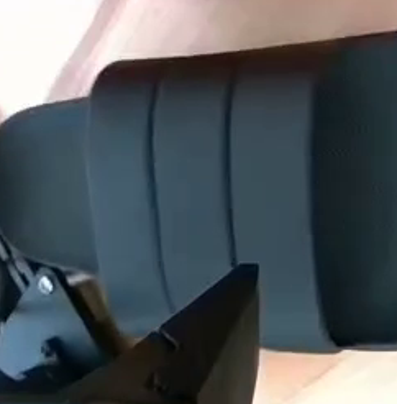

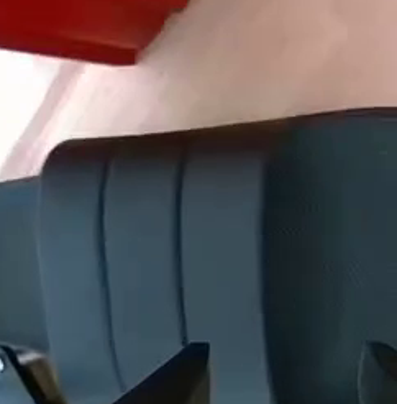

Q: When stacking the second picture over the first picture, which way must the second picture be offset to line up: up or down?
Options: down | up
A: up
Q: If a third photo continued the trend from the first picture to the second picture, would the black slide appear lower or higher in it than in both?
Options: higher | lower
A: lower
